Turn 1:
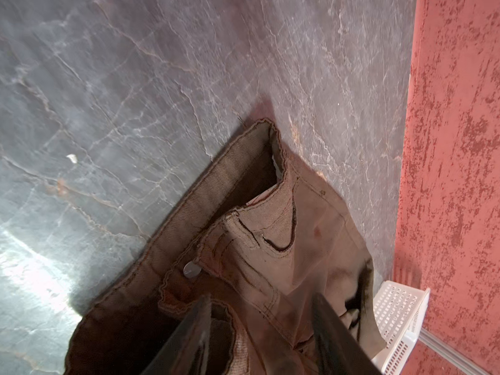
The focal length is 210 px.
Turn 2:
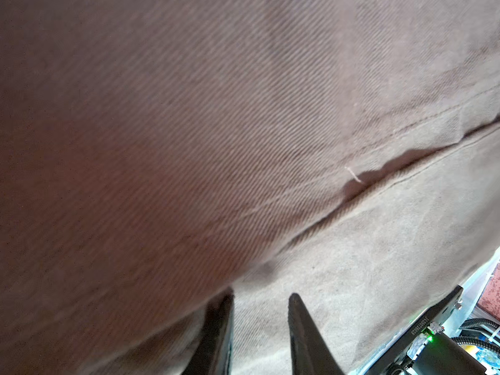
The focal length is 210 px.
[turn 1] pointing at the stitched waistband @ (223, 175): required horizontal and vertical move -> 34 millimetres left, 7 millimetres up
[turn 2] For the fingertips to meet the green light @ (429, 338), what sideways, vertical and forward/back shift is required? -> 216 millimetres right, 195 millimetres down, 94 millimetres forward
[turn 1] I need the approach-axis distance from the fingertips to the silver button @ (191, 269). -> approximately 83 millimetres
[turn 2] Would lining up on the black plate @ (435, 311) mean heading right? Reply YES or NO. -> YES
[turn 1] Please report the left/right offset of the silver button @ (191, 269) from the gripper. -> 64 millimetres left
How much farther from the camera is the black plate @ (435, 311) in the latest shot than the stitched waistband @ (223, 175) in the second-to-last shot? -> 90 millimetres
